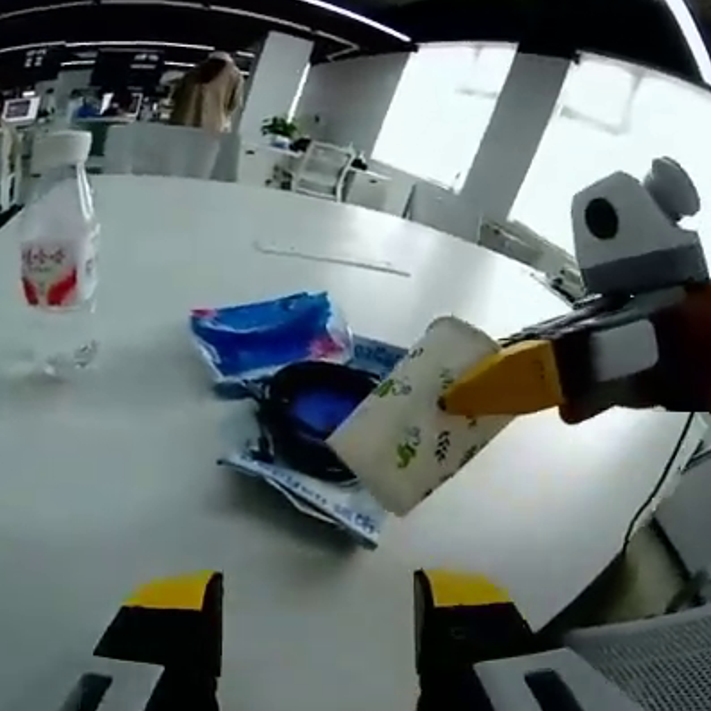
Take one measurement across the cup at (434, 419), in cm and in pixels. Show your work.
Real span ≈ 5.1 cm
Endpoints: (389, 374), (472, 458)
Apparent span = √((472 − 389)² + (458 − 374)²) = 118 px
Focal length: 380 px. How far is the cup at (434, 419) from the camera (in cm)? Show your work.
Distance from the camera = focal length × real span / apparent span = 380 × 5.1 / 118 = 16.4 cm
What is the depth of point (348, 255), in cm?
62.3
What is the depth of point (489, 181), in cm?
253.1
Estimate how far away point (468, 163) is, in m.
2.724
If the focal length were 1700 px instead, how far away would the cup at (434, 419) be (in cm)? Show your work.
Distance from the camera = focal length × real span / apparent span = 1700 × 5.1 / 118 = 73.5 cm
